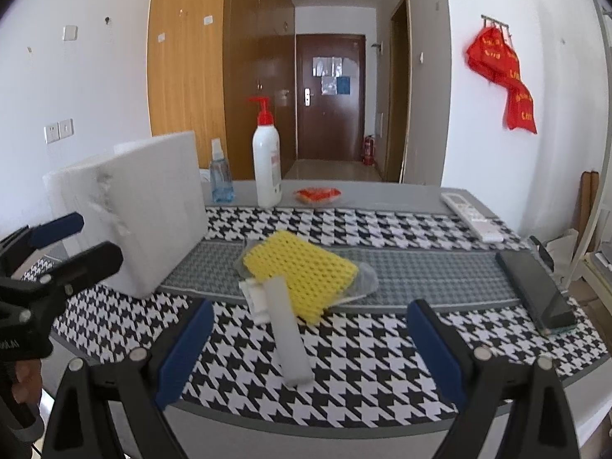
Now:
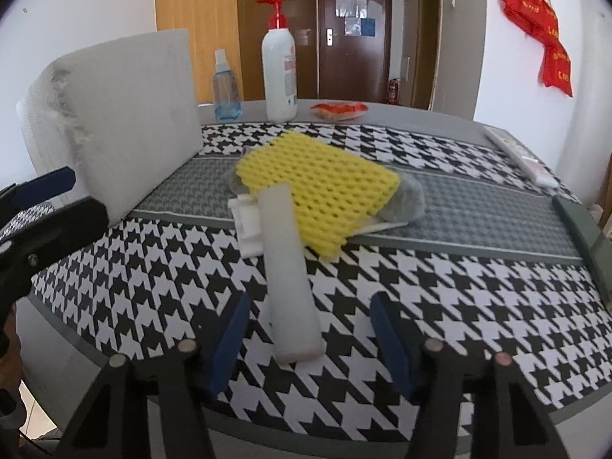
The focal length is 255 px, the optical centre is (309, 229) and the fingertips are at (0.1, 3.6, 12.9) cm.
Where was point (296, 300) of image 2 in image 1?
[294, 350]
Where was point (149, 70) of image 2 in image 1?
[167, 172]
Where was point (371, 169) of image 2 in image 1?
[338, 262]
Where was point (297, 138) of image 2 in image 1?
[286, 236]
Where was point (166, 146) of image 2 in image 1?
[182, 234]
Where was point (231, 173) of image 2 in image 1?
[239, 263]
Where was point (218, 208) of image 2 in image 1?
[231, 288]
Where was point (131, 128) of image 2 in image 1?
[157, 222]
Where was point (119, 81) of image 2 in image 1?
[146, 183]
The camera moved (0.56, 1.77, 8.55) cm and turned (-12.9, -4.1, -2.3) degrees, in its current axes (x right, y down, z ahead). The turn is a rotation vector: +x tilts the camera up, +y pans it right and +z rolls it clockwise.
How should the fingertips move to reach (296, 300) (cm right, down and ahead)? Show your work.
Match in image 1: (294, 350)
Lens distortion: too large to triangulate
Estimated depth ≈ 12.0 cm
Right of the camera = (x - centre x) * depth / focal length = (296 - 309) * 12.0 / 255 = -0.6 cm
Down from the camera = (y - centre y) * depth / focal length = (300 - 229) * 12.0 / 255 = 3.3 cm
From the fingertips = (right, down, depth) - fingertips = (-0.6, 3.3, 12.0) - (0.1, 3.6, 12.9) = (-0.7, -0.3, -0.9) cm
Between the fingers? yes
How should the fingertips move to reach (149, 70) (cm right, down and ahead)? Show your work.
Match in image 1: (167, 172)
Lens distortion: too large to triangulate
Estimated depth ≈ 17.0 cm
Right of the camera ≈ -15.3 cm
Down from the camera ≈ -15.2 cm
From the fingertips = (right, down, depth) - fingertips = (-15.3, -15.2, 17.0) - (0.1, 3.6, 12.9) = (-15.4, -18.8, 4.1) cm
Between the fingers? no
